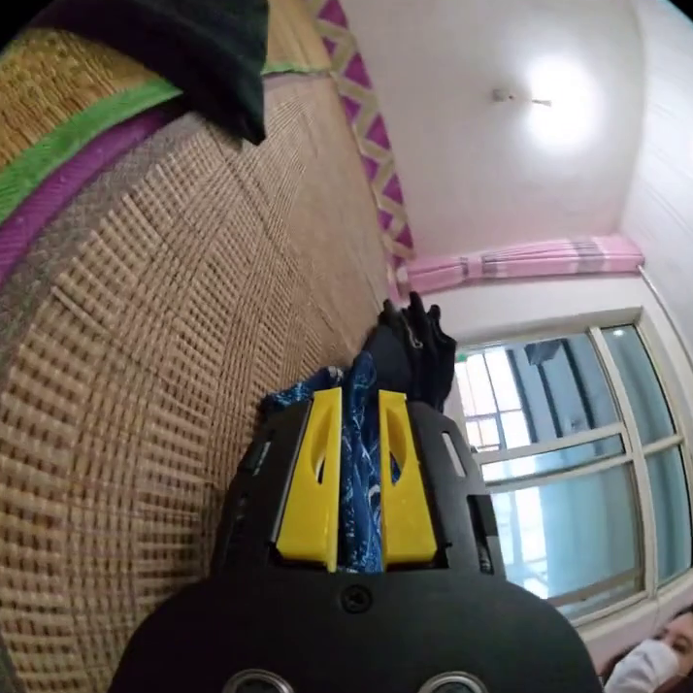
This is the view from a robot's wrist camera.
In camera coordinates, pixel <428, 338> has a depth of 26.4 in.
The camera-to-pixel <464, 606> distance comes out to 1.4 in.
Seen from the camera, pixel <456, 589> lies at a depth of 1.5 in.
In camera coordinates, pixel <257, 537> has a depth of 2.3 in.
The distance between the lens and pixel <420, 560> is 2.1 in.
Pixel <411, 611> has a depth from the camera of 1.4 in.
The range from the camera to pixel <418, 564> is 2.1 in.
